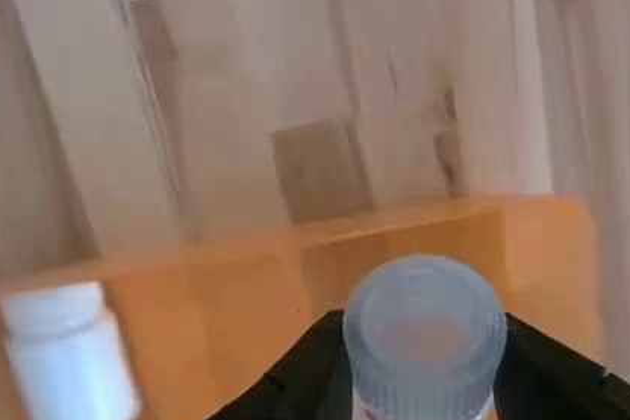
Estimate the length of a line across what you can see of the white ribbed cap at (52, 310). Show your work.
Real size ≈ 2.0 cm
Endpoints: (49, 290), (56, 336)
Apparent size = √((56 - 49)² + (336 - 290)²) = 47 px
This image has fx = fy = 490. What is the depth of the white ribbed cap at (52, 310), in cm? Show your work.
Depth = focal length · real size / apparent size = 490 · 2.0 / 47 = 20.9 cm
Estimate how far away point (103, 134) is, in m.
0.213
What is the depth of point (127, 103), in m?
0.212
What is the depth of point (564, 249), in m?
0.251
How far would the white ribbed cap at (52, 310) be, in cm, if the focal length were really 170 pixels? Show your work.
Depth = focal length · real size / apparent size = 170 · 2.0 / 47 = 7.2 cm
